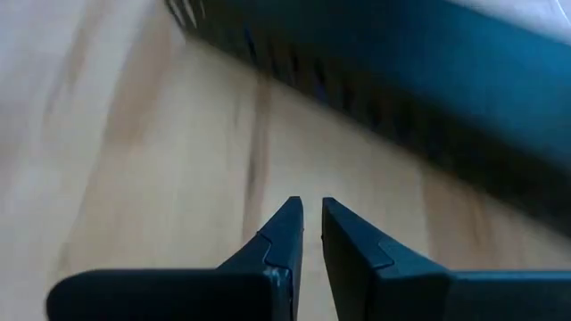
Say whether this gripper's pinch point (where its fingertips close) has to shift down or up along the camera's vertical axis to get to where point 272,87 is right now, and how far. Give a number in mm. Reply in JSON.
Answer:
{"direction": "up", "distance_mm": 60}

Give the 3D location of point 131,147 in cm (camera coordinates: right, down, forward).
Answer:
(-8.5, -0.8, 15.8)

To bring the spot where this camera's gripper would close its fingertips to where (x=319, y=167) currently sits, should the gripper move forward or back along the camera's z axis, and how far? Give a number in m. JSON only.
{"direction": "forward", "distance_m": 0.036}

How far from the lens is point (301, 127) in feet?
0.502

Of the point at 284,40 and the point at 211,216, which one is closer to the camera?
the point at 211,216

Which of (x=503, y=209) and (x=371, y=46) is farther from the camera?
(x=371, y=46)

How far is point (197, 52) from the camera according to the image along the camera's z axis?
177 mm

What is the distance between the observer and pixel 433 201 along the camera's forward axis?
0.419 feet

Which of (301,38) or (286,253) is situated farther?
(301,38)

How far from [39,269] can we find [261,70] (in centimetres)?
15.3

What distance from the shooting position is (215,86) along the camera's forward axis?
16.6cm

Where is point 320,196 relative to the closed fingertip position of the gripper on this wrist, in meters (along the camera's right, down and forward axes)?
(0.006, -0.002, 0.031)

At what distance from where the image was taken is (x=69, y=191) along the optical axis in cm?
15.3

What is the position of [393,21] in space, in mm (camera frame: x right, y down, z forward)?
(62, -81, 167)

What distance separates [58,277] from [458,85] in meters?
0.221

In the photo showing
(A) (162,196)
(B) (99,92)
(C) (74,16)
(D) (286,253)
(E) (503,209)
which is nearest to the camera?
(D) (286,253)

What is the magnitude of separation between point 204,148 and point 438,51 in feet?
0.449

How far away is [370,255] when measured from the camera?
64 mm

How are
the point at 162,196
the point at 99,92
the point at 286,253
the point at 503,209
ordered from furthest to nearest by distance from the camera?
1. the point at 99,92
2. the point at 162,196
3. the point at 503,209
4. the point at 286,253

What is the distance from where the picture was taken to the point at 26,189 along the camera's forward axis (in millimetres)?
156

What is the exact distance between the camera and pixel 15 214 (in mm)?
152

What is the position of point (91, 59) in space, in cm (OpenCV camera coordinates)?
(-12.3, -6.5, 18.2)

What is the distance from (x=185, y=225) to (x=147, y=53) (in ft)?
0.366

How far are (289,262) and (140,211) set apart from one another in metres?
0.113

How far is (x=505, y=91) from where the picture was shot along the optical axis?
0.146 meters

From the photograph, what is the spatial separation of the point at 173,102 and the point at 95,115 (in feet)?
0.154

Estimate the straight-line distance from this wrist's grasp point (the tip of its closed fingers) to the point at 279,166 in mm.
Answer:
44
